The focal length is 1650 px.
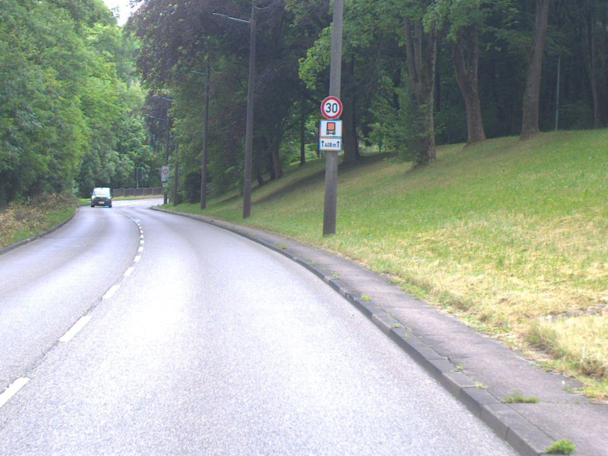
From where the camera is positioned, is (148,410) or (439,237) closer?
(148,410)

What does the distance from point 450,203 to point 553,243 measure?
16.8 meters

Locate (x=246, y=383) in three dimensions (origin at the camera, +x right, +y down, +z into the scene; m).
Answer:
(-0.45, 1.22, 13.02)

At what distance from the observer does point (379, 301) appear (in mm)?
21317

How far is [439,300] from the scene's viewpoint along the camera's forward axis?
21.6 meters

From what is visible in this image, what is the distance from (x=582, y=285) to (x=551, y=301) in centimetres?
179

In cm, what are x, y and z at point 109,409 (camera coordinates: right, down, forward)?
(-137, 126, 1154)

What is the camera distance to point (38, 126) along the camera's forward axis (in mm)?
71690

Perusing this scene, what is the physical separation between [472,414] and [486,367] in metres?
2.06

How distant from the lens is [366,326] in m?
18.5

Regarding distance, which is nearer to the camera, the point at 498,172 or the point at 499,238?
the point at 499,238

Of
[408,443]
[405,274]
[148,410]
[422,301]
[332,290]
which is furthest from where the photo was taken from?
[405,274]

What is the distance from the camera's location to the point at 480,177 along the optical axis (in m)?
51.3

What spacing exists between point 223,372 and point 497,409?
11.0ft

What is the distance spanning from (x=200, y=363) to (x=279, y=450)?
4.83m

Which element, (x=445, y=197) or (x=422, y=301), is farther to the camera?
(x=445, y=197)

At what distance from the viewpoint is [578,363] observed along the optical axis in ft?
44.3

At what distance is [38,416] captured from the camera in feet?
36.3

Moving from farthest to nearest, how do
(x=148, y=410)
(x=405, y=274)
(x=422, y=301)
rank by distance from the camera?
(x=405, y=274) → (x=422, y=301) → (x=148, y=410)

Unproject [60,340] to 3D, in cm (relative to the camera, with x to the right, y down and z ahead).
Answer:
(-242, 111, 1636)

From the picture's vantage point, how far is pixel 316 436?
10.3 m

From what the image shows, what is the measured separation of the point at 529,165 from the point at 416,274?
74.7 ft

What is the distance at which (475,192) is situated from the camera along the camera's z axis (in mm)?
45979
